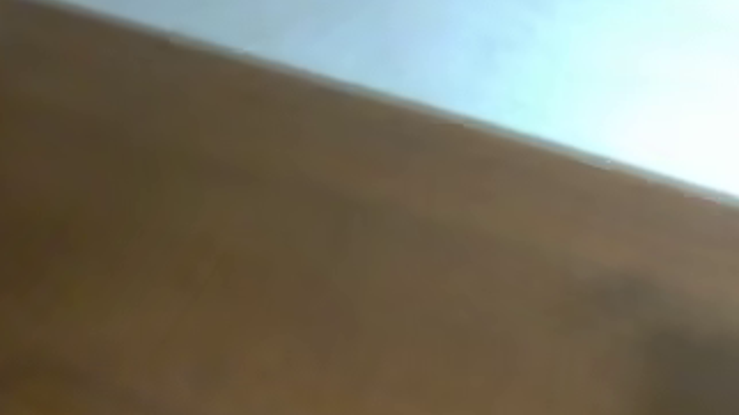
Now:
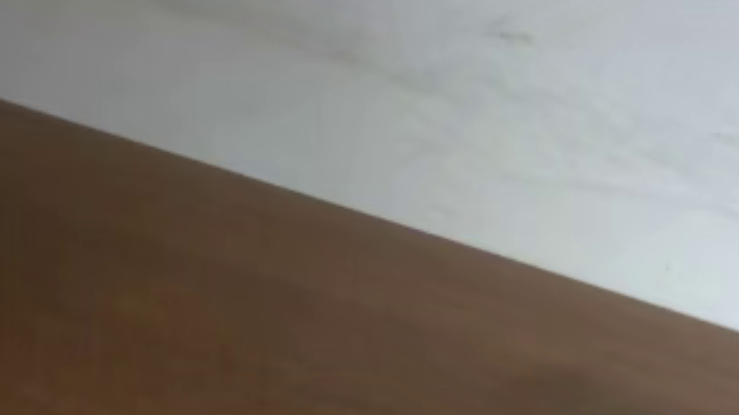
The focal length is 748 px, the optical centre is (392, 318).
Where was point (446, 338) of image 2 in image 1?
[512, 245]
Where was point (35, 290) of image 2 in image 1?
[146, 221]
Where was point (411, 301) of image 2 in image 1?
[481, 207]
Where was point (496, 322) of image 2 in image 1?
[562, 225]
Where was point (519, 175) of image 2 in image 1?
[591, 70]
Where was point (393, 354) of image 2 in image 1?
[462, 266]
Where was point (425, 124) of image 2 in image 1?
[496, 22]
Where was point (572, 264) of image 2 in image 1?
[644, 156]
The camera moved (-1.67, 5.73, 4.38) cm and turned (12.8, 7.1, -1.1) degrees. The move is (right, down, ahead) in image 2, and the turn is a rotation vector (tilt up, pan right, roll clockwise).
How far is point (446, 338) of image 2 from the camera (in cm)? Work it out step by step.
In image 1: (512, 245)
Lens distortion: small
With the camera's turn undone = (512, 245) rotated by (-12.8, -7.1, 1.1) degrees = (418, 414)
Parallax in y = 414 − 338 = 76 px
Pixels from centre = 414 − 318 = 96 px
Depth = (focal length × move down − pixels from centre × move ahead) / parallax = (748 × 5.73 − 96 × 4.38) / 76 = (4286.04 − 420.48) / 76 = 3865.56 / 76 = 50.9 cm
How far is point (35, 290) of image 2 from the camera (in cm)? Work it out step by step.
In image 1: (146, 221)
Lens distortion: small
With the camera's turn undone = (146, 221) rotated by (-12.8, -7.1, 1.1) degrees = (40, 383)
Parallax in y = 383 − 290 = 93 px
Pixels from centre = 383 − 318 = 65 px
Depth = (focal length × move down − pixels from centre × move ahead) / parallax = (748 × 5.73 − 65 × 4.38) / 93 = (4286.04 − 284.7) / 93 = 4001.34 / 93 = 43.0 cm
